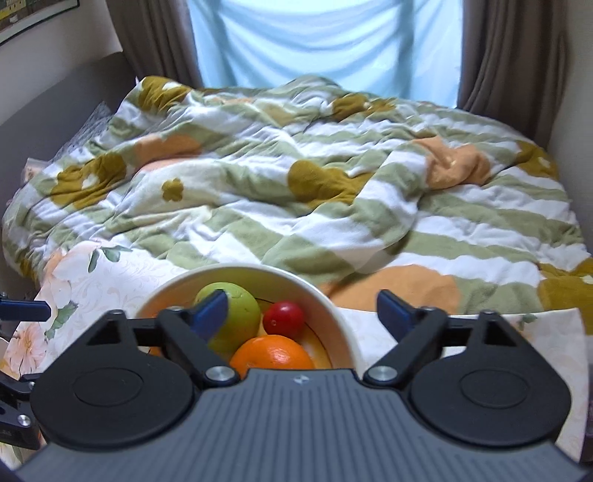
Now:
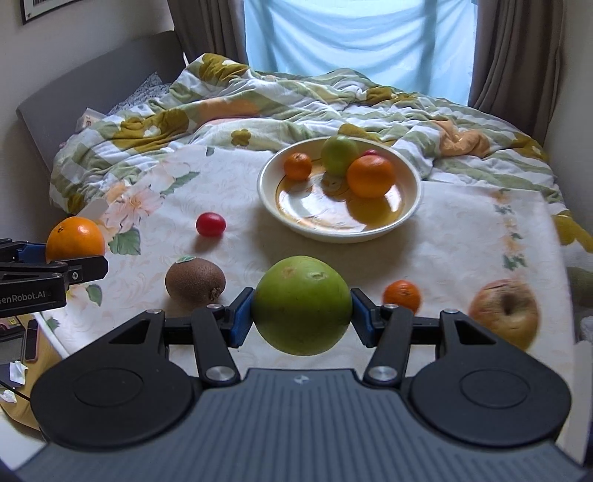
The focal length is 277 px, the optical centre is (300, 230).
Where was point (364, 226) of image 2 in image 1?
hidden
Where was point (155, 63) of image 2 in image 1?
[102, 91]
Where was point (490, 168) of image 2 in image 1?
[493, 200]
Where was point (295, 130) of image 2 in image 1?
[235, 175]
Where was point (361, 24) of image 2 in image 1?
[325, 20]
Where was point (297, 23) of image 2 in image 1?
[253, 27]
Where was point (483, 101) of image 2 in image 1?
[475, 101]
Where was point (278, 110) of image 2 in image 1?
[222, 142]
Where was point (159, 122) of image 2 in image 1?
[96, 169]
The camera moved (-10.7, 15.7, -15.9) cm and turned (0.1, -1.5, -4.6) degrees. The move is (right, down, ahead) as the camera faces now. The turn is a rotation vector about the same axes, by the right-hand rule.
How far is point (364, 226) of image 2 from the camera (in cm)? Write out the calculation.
Match in image 1: hidden, so can't triangulate
Depth by eye ≈ 29.6 cm
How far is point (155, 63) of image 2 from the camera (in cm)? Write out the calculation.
Match in image 1: (102, 91)
Lens distortion: too large to triangulate
Depth by eye ≈ 119.8 cm
